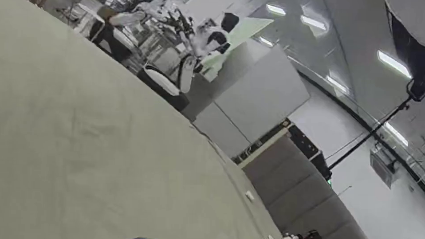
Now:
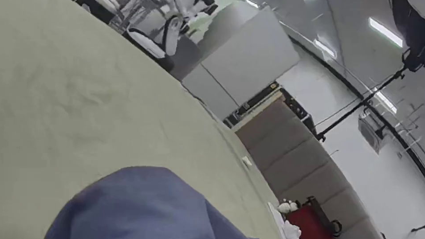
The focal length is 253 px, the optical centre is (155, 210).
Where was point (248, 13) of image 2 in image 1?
[260, 52]
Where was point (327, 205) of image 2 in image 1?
[330, 238]
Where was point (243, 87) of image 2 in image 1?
[255, 124]
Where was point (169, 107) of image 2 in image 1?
[172, 142]
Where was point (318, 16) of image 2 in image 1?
[329, 52]
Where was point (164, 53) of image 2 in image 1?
[178, 90]
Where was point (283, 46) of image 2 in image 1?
[293, 83]
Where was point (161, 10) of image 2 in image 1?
[177, 48]
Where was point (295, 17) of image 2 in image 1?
[307, 54]
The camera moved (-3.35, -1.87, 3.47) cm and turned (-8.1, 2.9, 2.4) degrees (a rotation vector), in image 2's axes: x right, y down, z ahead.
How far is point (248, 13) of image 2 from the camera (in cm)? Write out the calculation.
In image 1: (260, 52)
Lens distortion: too large to triangulate
Depth ≈ 250.5 cm
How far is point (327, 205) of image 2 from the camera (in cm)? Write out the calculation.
In image 1: (330, 238)
Lens distortion: too large to triangulate
Depth ≈ 97.1 cm
